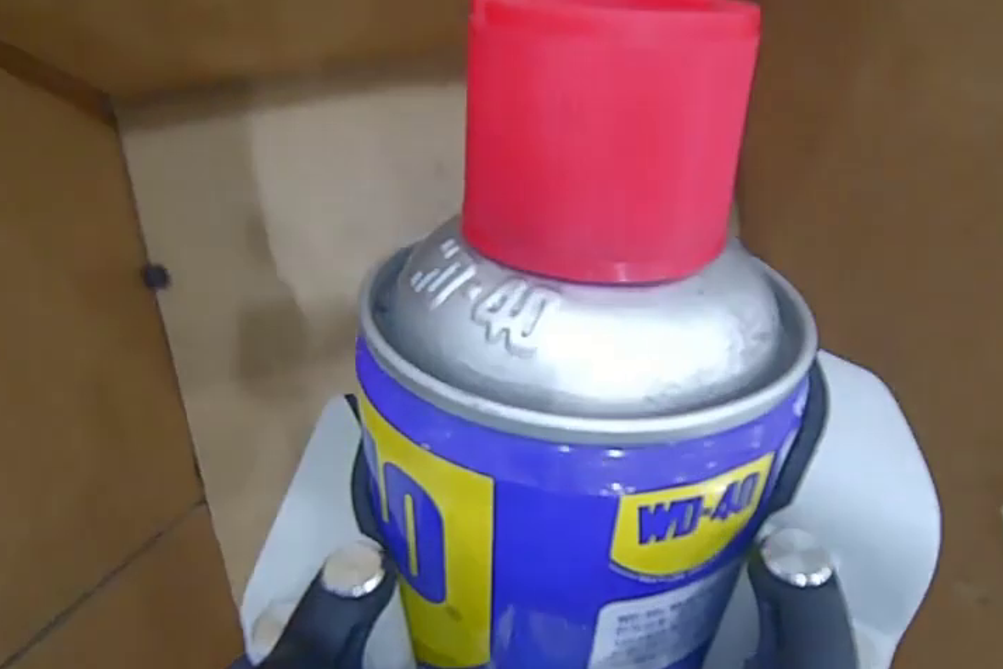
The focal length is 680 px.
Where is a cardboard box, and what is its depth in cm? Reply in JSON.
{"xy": [35, 11], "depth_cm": 15.1}
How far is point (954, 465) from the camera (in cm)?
15.8
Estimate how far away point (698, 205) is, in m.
0.078
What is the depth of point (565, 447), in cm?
7.5
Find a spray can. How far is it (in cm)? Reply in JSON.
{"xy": [585, 378], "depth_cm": 7.6}
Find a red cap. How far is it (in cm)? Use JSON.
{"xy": [608, 100], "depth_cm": 6.9}
